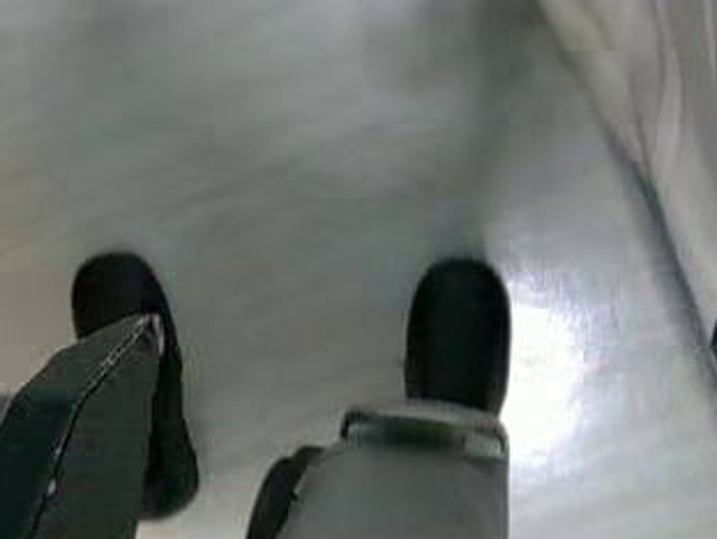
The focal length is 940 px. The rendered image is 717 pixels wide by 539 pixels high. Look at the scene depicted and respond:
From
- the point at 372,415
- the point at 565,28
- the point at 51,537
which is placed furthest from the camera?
the point at 565,28

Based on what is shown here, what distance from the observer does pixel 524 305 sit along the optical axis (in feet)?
2.081

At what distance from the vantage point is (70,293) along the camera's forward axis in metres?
0.677

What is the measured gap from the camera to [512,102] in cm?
61.2

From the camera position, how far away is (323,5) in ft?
2.058

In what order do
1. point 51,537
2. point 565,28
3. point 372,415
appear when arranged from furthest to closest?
point 565,28, point 372,415, point 51,537

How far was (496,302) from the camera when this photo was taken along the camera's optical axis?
0.635 m

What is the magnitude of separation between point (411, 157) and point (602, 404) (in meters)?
0.209

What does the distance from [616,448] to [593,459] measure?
0.017m

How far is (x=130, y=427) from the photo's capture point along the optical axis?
0.099 metres

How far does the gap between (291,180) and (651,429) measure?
294 mm

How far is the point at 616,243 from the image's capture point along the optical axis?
61.1 cm

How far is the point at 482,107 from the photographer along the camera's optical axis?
61.6 centimetres

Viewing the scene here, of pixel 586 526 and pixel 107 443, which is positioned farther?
pixel 586 526

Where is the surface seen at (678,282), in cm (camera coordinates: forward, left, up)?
(60.8, -20.9, -0.8)

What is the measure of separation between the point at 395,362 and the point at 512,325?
8.6 cm

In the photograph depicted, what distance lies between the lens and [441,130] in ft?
2.041

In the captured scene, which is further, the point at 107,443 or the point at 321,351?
the point at 321,351

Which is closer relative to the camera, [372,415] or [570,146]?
[372,415]

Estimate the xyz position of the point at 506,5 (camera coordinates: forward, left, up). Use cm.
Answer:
(60.9, -9.8, 17.5)

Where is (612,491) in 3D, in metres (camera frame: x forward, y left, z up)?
(0.634, -0.171, -0.149)

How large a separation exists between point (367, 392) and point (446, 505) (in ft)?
1.299

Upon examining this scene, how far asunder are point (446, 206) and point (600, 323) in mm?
129
